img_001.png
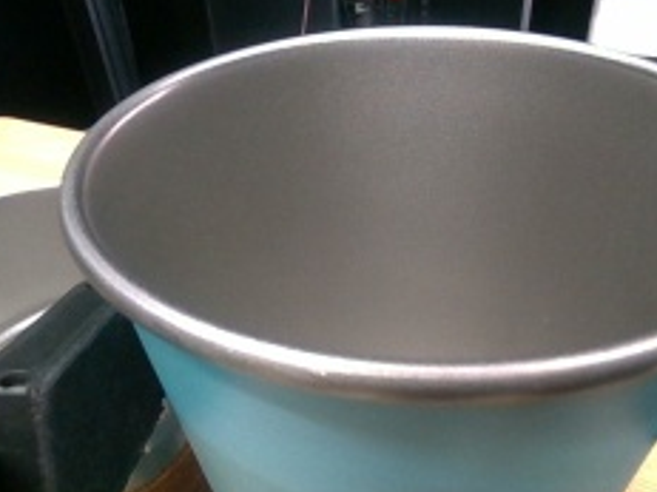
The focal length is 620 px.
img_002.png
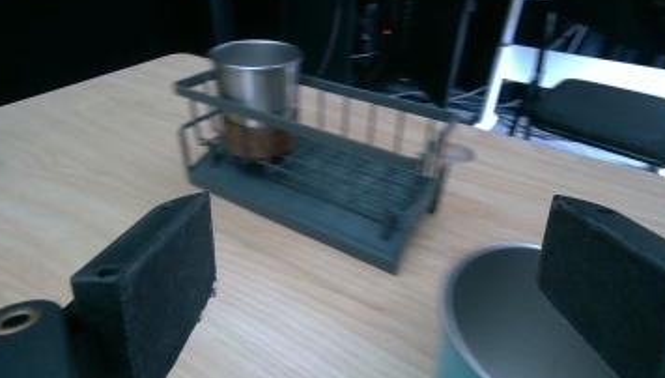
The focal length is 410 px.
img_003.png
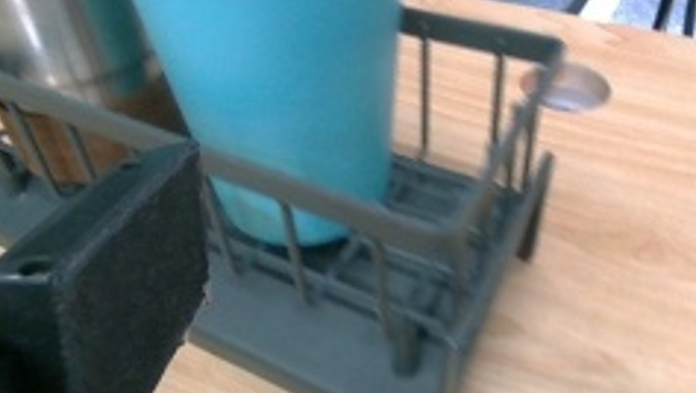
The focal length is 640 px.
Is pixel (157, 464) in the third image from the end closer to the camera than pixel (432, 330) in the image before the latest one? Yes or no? Yes.
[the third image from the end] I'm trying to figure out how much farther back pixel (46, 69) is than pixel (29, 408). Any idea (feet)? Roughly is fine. Around 4 ft.
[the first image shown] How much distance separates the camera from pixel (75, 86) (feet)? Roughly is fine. Around 5 ft.
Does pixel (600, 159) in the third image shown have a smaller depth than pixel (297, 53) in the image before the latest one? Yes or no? Yes.
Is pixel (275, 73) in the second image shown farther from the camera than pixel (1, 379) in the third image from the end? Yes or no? Yes.
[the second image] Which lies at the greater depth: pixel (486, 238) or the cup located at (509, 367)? Pixel (486, 238).
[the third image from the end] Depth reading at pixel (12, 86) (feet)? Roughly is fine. Around 4 ft.
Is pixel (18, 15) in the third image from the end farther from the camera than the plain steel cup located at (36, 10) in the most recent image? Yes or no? Yes.
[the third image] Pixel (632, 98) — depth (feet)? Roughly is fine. Around 1 ft.
